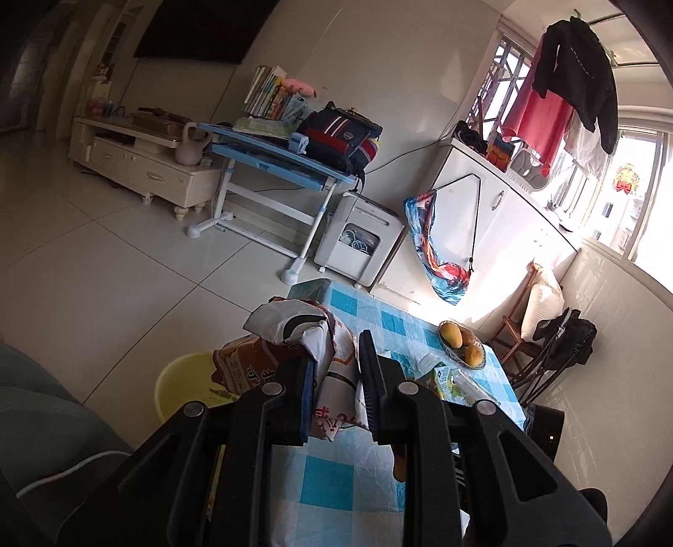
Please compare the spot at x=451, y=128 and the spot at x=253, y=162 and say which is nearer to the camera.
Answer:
the spot at x=253, y=162
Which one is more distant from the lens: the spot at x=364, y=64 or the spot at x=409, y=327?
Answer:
the spot at x=364, y=64
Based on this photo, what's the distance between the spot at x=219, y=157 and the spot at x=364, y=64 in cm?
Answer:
103.3 centimetres
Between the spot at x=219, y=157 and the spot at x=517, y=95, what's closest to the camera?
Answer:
the spot at x=517, y=95
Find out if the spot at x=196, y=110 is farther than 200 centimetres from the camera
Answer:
no
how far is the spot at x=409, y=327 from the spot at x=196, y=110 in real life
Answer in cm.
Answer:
182.1 centimetres
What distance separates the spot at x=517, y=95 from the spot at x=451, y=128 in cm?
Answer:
49.5 centimetres
